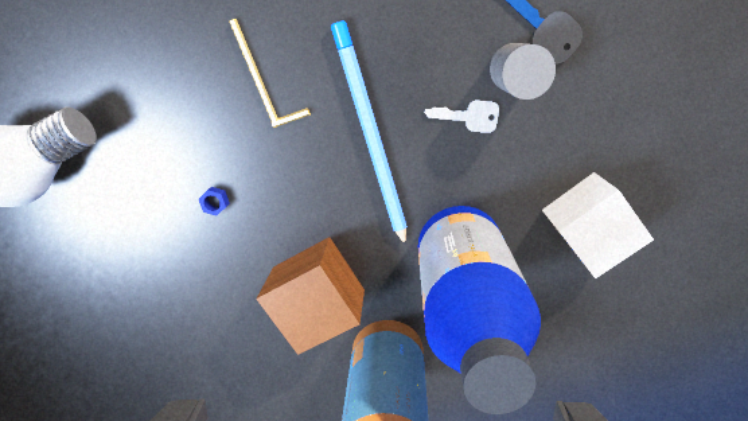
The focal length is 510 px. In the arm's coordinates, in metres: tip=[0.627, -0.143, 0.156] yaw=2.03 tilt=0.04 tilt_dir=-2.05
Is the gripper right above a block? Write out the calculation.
Block: at (312, 296)
Going straight down, the gripper lands at: (392, 165)
Offset right in the image ≈ -0.048 m
Offset up in the image ≈ -0.071 m
Image right, in the arm's axes = (cos(yaw), sin(yaw)) = (cos(2.03), sin(2.03)) = (-0.443, 0.896)
Image up, in the arm's axes = (-sin(yaw), cos(yaw)) = (-0.896, -0.443)
Move = offset right × image right + offset up × image up = -0.048 × (-0.443, 0.896) + (-0.071) × (-0.896, -0.443) = (0.085, -0.012) m
Goal = tip + move = (0.627, -0.143) + (0.085, -0.012) = (0.712, -0.155) m
Distance to move = √(0.085² + (-0.012)²) = 0.086 m
Lined up (within 0.02 m)? 0.086 ≥ 0.02, so no
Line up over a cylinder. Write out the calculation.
Cylinder: at (522, 70)
Going straight down, the gripper lands at: (392, 165)
Offset right in the image ≈ 0.069 m
Offset up in the image ≈ 0.063 m
Image right, in the arm's axes = (cos(yaw), sin(yaw)) = (cos(2.03), sin(2.03)) = (-0.443, 0.896)
Image up, in the arm's axes = (-sin(yaw), cos(yaw)) = (-0.896, -0.443)
Move = offset right × image right + offset up × image up = 0.069 × (-0.443, 0.896) + 0.063 × (-0.896, -0.443) = (-0.087, 0.034) m
Goal = tip + move = (0.627, -0.143) + (-0.087, 0.034) = (0.540, -0.109) m
Distance to move = √((-0.087)² + 0.034²) = 0.093 m
Lined up before the move (within 0.02 m)? 0.093 ≥ 0.02, so no
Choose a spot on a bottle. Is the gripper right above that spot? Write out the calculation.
Bottle: at (478, 308)
Going straight down, the gripper lands at: (392, 165)
Offset right in the image ≈ 0.041 m
Offset up in the image ≈ -0.036 m
Image right, in the arm's axes = (cos(yaw), sin(yaw)) = (cos(2.03), sin(2.03)) = (-0.443, 0.896)
Image up, in the arm's axes = (-sin(yaw), cos(yaw)) = (-0.896, -0.443)
Move = offset right × image right + offset up × image up = 0.041 × (-0.443, 0.896) + (-0.036) × (-0.896, -0.443) = (0.014, 0.053) m
Goal = tip + move = (0.627, -0.143) + (0.014, 0.053) = (0.641, -0.090) m
Distance to move = √(0.014² + 0.053²) = 0.055 m
Lined up (within 0.02 m)? 0.055 ≥ 0.02, so no
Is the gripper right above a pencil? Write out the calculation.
Pencil: at (369, 127)
Going straight down, the gripper lands at: (392, 165)
Offset right in the image ≈ -0.015 m
Offset up in the image ≈ 0.026 m
Image right, in the arm's axes = (cos(yaw), sin(yaw)) = (cos(2.03), sin(2.03)) = (-0.443, 0.896)
Image up, in the arm's axes = (-sin(yaw), cos(yaw)) = (-0.896, -0.443)
Move = offset right × image right + offset up × image up = -0.015 × (-0.443, 0.896) + 0.026 × (-0.896, -0.443) = (-0.017, -0.025) m
Goal = tip + move = (0.627, -0.143) + (-0.017, -0.025) = (0.610, -0.168) m
Distance to move = √((-0.017)² + (-0.025)²) = 0.030 m
Lined up (within 0.02 m)? 0.030 ≥ 0.02, so no
